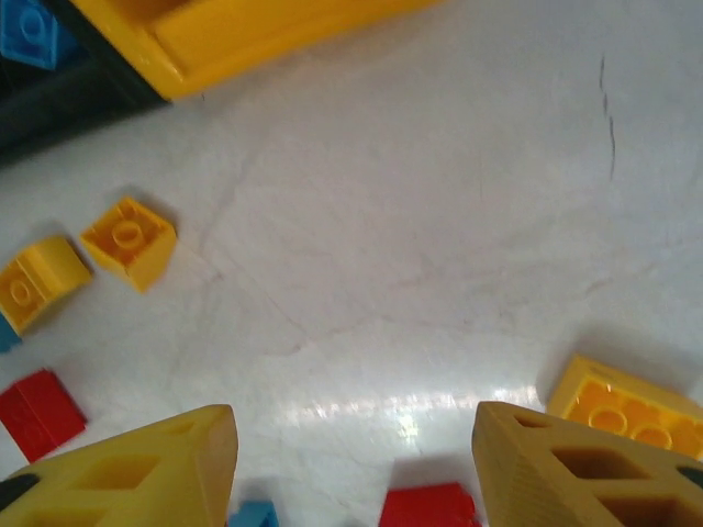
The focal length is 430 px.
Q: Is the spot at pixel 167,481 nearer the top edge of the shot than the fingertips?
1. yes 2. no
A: 2
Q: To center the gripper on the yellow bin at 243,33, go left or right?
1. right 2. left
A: 2
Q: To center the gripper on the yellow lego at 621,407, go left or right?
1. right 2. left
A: 1
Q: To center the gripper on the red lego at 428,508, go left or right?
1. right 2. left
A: 1
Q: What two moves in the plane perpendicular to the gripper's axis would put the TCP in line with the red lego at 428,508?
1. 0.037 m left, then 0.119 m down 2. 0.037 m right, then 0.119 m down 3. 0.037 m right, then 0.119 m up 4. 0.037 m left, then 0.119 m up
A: 2
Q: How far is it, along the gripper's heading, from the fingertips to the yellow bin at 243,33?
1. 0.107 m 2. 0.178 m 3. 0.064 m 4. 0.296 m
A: 1
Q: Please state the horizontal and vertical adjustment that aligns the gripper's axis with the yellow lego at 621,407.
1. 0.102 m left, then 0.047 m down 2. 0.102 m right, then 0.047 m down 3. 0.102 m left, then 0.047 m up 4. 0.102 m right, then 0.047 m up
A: 2
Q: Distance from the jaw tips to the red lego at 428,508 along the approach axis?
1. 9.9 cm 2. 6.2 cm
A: 2
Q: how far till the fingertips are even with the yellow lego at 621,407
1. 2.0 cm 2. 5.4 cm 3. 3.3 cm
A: 2
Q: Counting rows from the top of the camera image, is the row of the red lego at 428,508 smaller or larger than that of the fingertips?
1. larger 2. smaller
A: 1
